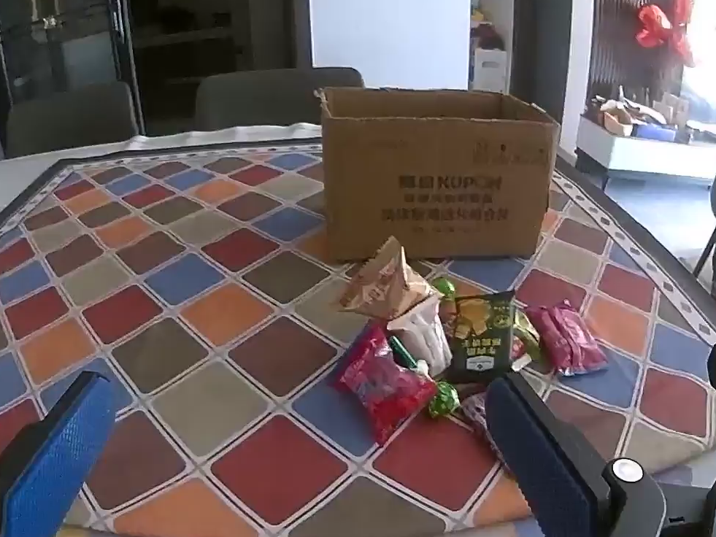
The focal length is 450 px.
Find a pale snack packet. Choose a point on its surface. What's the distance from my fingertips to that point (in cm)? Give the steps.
Where the fingertips would meet: at (299, 365), depth ≈ 13.1 cm
Pale snack packet: at (384, 290), depth ≈ 31.0 cm
Forward = object depth - fingertip depth = 31.0 - 13.1 = 17.9 cm
Right of the fingertips ≈ 5.9 cm
Down from the fingertips ≈ -0.5 cm
Total distance = √(forward² + right² + down²) = √(17.9² + 5.9² + (-0.5)²) = 18.9 cm
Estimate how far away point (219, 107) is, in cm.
91.9
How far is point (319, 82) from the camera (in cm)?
92.2
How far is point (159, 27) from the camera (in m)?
3.243
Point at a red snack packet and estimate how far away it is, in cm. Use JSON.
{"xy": [392, 392], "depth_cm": 27.6}
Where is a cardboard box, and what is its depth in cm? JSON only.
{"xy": [444, 171], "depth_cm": 39.6}
